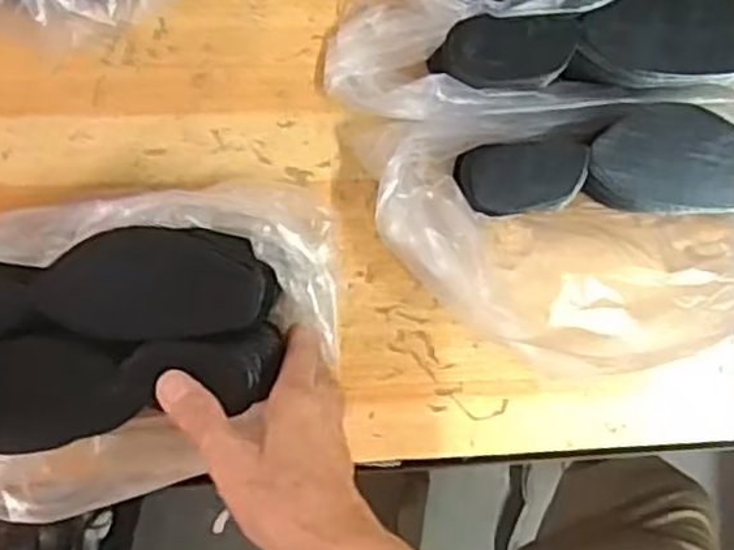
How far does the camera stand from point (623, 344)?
1.687 ft

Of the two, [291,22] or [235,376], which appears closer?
[235,376]

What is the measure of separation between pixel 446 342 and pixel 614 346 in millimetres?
124

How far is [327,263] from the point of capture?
568 millimetres

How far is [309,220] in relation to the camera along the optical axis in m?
0.544

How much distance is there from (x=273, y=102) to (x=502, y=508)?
0.971m

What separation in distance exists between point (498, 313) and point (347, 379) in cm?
13.7

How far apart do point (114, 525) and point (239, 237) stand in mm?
835

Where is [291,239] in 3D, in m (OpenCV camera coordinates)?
(-0.046, -0.024, 0.537)

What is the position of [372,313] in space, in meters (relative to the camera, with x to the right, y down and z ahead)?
(0.006, 0.026, 0.590)

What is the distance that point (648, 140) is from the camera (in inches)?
19.54

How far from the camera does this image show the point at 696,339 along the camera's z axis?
1.700 feet

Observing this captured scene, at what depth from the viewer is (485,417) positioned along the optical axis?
1.956ft

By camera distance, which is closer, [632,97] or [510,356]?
[632,97]

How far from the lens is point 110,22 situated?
0.479m

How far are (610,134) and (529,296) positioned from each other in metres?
0.113

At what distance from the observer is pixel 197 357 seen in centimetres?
50.0

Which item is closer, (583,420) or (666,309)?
(666,309)

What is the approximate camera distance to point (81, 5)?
0.475m

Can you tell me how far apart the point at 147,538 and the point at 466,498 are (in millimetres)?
545

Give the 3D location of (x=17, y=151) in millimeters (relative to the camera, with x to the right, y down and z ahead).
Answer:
(-229, -83, 573)
